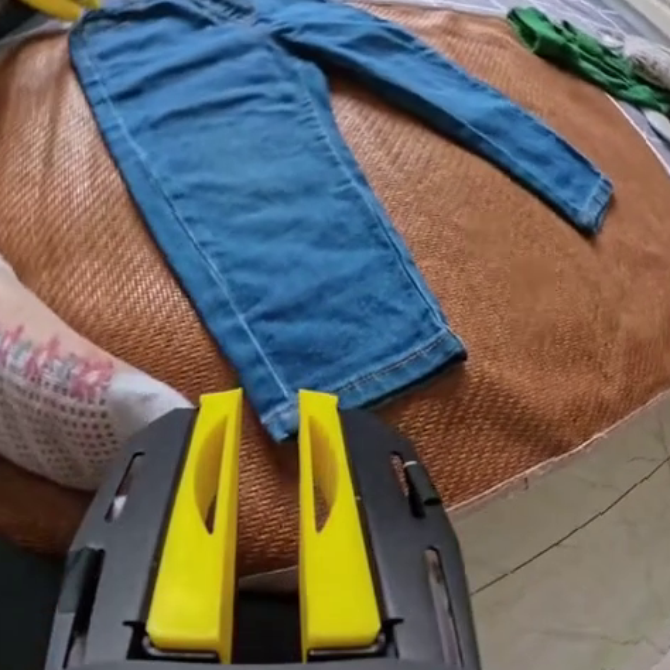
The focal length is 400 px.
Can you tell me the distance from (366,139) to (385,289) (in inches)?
7.99

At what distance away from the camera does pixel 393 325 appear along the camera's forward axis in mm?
328

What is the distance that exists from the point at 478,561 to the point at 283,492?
0.886 meters

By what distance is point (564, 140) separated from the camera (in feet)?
1.714

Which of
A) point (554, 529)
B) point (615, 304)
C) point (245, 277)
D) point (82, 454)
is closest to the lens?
point (82, 454)

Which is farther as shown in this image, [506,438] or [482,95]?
[482,95]

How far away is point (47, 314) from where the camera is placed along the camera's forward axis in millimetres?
209

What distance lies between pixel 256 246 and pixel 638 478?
1417 millimetres

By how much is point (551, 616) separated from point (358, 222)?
46.83 inches

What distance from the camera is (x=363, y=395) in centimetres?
30.0

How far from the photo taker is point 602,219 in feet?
1.591

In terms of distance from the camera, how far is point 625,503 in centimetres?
103.3

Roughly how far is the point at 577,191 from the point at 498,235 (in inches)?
7.51

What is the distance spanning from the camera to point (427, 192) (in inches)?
16.26

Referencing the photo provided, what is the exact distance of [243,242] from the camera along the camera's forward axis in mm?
332

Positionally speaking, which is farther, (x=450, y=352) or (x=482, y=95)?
(x=482, y=95)

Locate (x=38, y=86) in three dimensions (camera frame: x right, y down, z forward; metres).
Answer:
(-0.371, -0.351, 0.386)

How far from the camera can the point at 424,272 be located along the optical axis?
0.367m

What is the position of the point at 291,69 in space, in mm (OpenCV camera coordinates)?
(-44, -334, 448)

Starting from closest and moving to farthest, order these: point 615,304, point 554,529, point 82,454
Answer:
point 82,454
point 615,304
point 554,529

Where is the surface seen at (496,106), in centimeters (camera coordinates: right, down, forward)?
(23.2, -32.7, 50.5)

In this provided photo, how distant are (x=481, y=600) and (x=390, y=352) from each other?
36.22 inches
